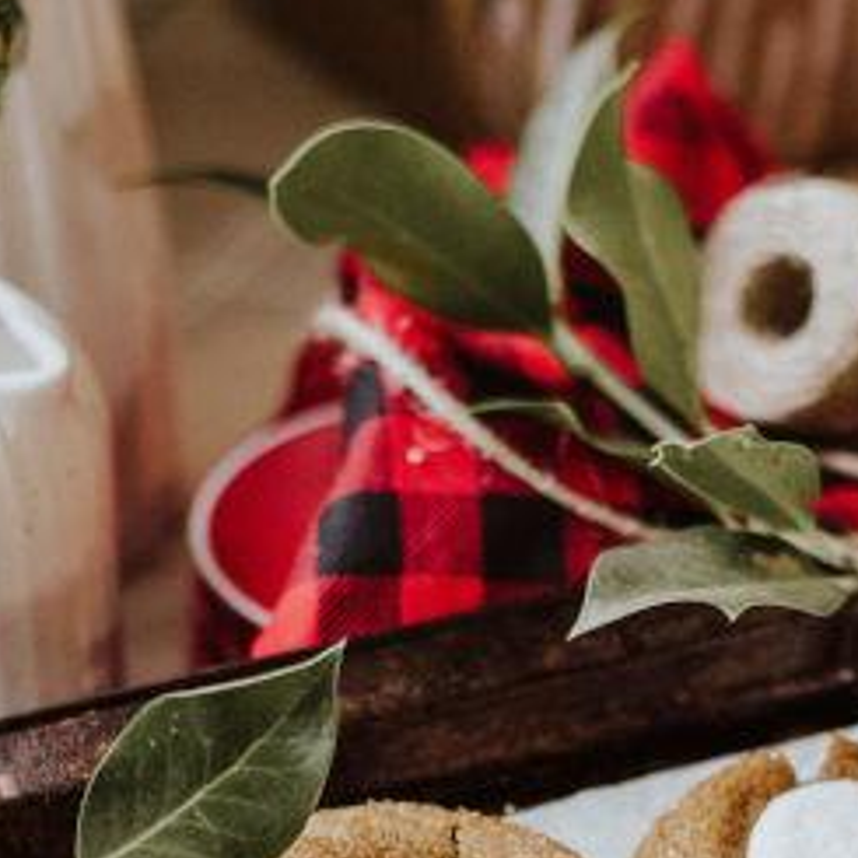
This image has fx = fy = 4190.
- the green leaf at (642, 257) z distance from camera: 75.6 cm
